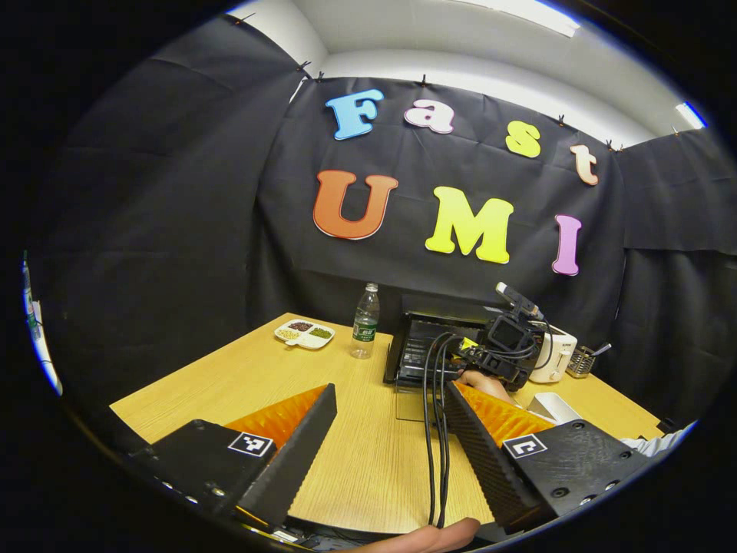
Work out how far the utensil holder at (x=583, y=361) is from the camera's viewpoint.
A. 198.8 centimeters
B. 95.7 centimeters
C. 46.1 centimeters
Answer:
C
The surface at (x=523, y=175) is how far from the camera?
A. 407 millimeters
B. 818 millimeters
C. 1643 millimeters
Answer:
B
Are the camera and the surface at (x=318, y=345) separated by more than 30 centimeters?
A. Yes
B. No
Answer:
A
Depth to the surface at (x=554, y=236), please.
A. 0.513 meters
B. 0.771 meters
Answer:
B
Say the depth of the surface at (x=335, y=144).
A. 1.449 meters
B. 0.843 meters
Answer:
B
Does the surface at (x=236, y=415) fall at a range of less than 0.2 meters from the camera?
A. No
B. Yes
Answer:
A
